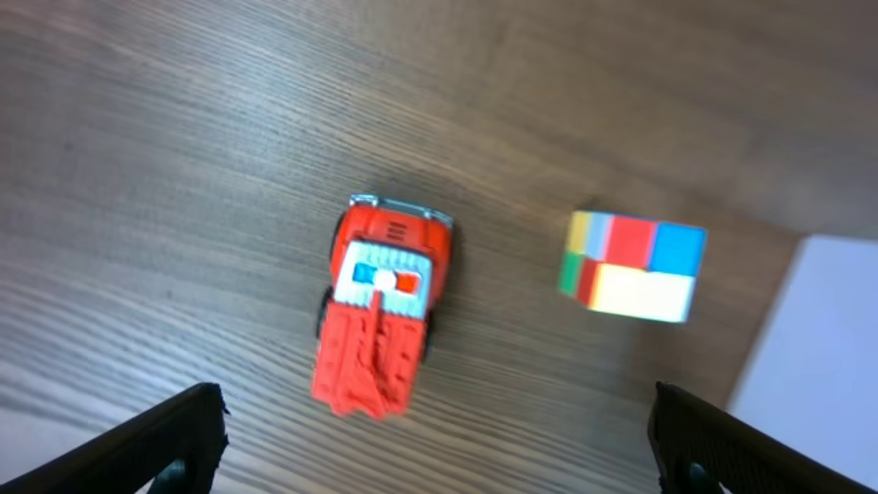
Question: Can I get the width of the multicoloured cube? Tell me briefly.
Answer: Approximately 5 cm.

Question: The multicoloured cube is how far from the camera? Tell me briefly.
Answer: Roughly 22 cm from the viewpoint.

Question: From this vantage point, how far off is the red toy truck? Tell me briefly.
Answer: Close to 21 cm.

Question: Give an estimate of the overall length of the multicoloured cube. Tell me briefly.
Answer: Probably 7 cm.

